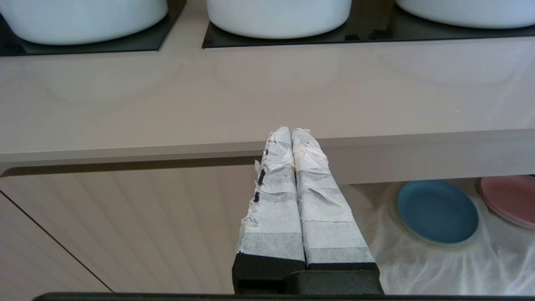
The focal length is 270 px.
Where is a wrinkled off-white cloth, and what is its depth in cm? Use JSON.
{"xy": [422, 267], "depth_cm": 66.0}
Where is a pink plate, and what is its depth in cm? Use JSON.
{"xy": [508, 199], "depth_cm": 74.2}
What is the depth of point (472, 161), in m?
0.380
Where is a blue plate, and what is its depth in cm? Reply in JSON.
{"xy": [437, 212], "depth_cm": 72.5}
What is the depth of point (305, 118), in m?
0.357
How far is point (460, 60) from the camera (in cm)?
47.0
